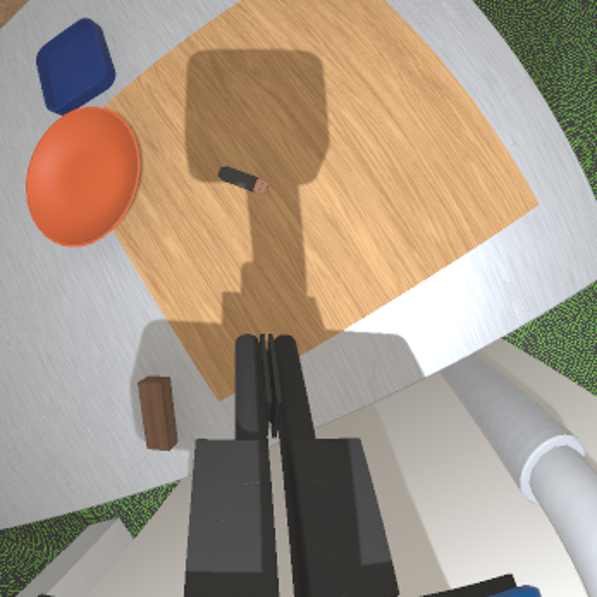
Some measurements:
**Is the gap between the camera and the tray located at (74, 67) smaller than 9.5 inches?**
No

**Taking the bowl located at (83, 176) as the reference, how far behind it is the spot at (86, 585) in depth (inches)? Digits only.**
20.9

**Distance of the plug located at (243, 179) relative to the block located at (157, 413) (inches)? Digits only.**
10.4

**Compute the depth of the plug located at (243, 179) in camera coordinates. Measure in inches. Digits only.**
15.2

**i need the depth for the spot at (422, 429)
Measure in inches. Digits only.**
31.7

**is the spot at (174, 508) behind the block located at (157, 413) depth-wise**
Yes

